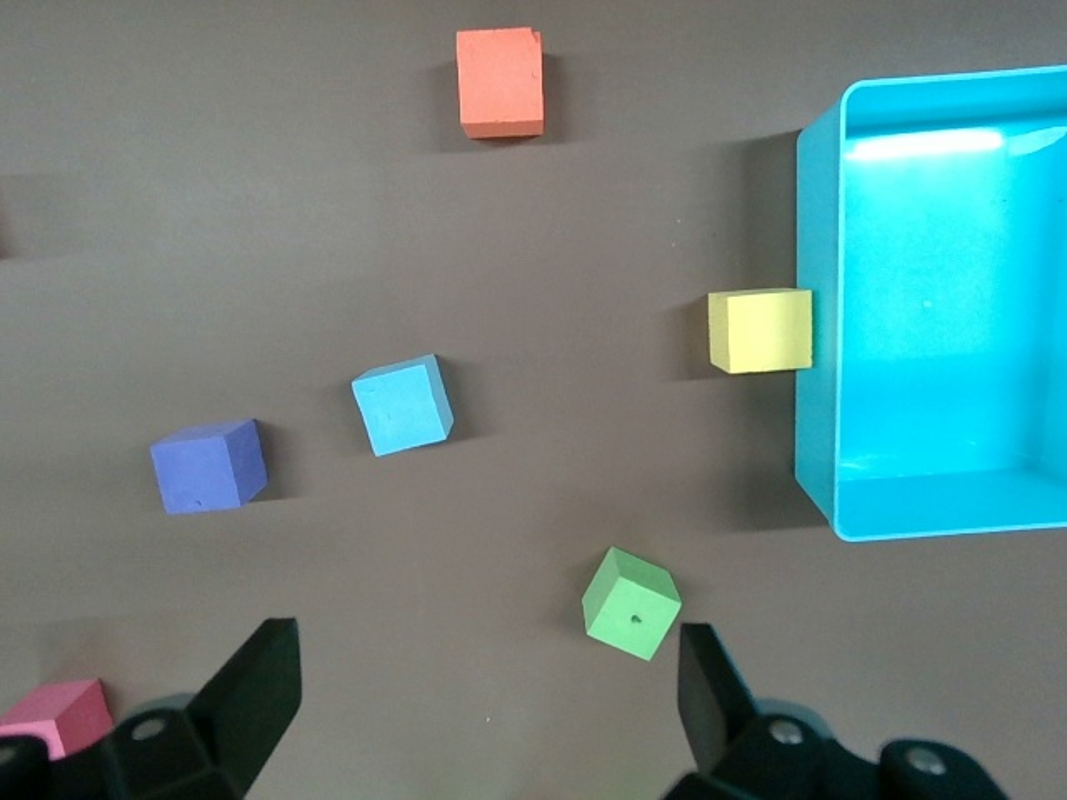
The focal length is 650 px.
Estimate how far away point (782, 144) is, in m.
0.515
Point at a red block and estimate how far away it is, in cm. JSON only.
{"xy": [69, 715], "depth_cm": 56.6}
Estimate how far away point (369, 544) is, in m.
0.588
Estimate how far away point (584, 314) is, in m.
0.545
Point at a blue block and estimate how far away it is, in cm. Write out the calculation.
Location: (402, 399)
Opposite edges: (392, 365), (415, 445)
Apparent size = √((415 − 392)² + (445 − 365)²) = 83 px
Physical size ≈ 6.5 cm
Depth = focal length × physical size ÷ apparent size = 650 × 6.5 ÷ 83 = 50.9 cm
